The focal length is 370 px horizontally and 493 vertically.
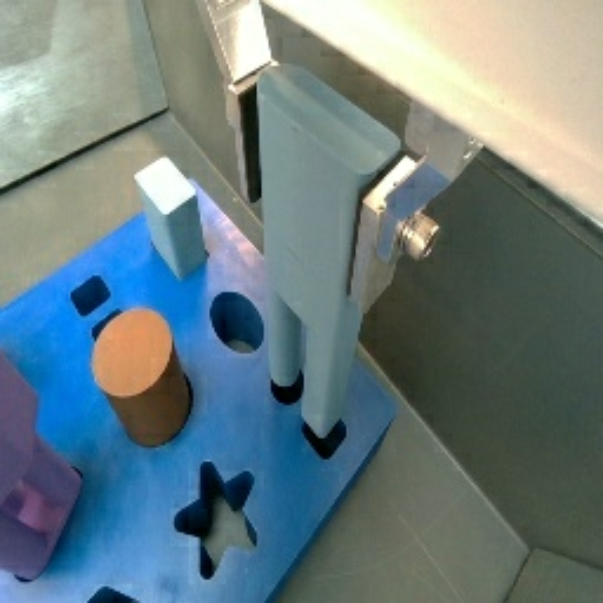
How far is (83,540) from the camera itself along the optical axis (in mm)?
194

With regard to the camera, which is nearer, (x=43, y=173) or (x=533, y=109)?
(x=533, y=109)

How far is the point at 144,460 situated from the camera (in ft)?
0.701

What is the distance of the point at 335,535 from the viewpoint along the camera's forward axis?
9.70 inches

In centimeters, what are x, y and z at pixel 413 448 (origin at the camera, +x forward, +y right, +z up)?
(27.6, 8.9, -8.3)

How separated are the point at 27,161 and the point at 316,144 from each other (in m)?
0.405

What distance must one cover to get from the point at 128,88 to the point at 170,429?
350 millimetres

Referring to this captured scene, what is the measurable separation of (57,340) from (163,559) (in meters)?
0.135

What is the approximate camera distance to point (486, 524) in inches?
9.98

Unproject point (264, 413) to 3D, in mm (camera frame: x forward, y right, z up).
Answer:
(231, -19, -53)

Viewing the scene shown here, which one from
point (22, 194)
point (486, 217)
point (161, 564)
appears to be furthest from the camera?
point (22, 194)

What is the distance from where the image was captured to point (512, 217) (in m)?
0.206

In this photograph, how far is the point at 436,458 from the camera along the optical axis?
0.274 meters

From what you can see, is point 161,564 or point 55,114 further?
point 55,114

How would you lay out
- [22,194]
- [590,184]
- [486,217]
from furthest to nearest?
[22,194], [486,217], [590,184]

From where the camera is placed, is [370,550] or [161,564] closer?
[161,564]

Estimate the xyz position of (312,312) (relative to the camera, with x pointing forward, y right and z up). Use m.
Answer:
(0.159, 0.008, -0.003)

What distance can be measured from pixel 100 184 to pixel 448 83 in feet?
1.321

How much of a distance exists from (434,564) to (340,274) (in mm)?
192

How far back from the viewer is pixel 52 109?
39.6 cm

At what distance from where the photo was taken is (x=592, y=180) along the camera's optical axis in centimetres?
6.0

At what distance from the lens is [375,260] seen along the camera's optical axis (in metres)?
0.119

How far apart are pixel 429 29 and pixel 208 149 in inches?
14.60
